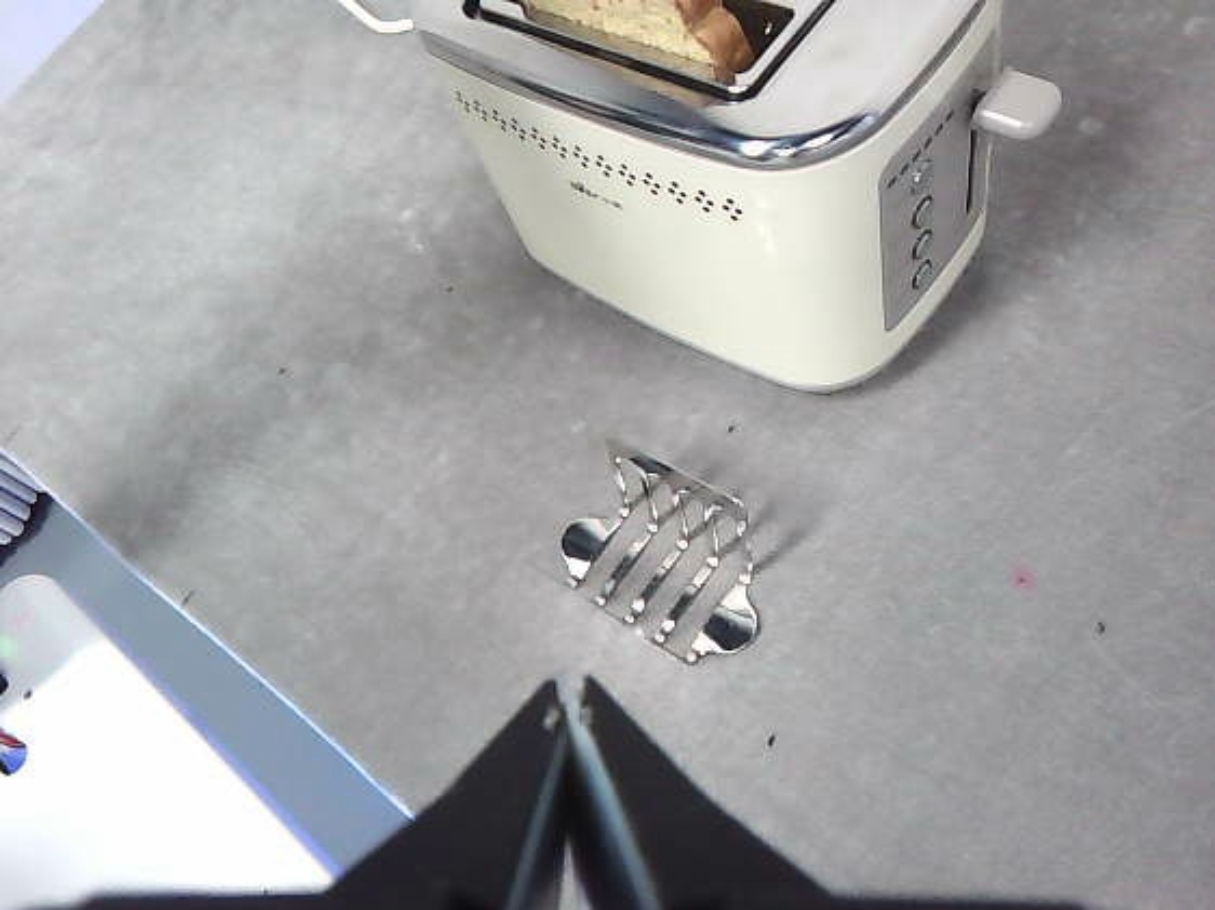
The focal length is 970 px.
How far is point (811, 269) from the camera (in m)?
0.401
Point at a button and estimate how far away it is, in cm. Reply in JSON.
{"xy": [922, 212], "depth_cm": 40.8}
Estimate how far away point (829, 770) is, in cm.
42.6
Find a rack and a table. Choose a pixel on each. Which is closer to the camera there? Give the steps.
Rack: at (666, 567), depth ~ 48.9 cm
Table: at (251, 390), depth ~ 62.7 cm
Compare the depths: 48.9 < 62.7
Closer to the camera: rack
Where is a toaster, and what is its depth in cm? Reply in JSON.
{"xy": [727, 152], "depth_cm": 36.2}
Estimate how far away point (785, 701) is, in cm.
44.4
